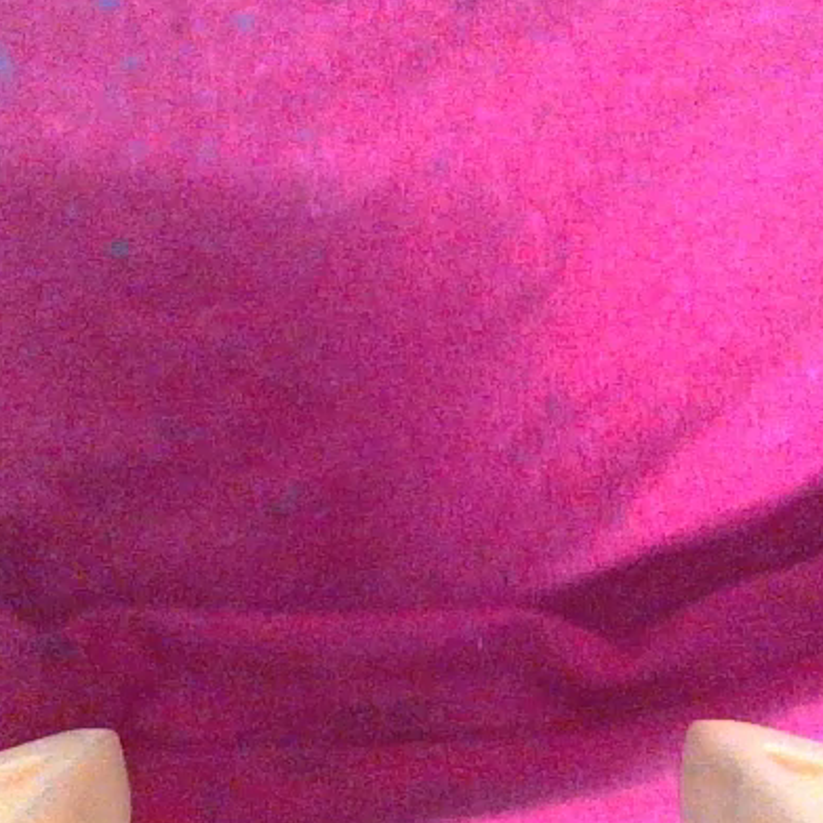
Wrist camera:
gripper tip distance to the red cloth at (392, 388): 2.6in
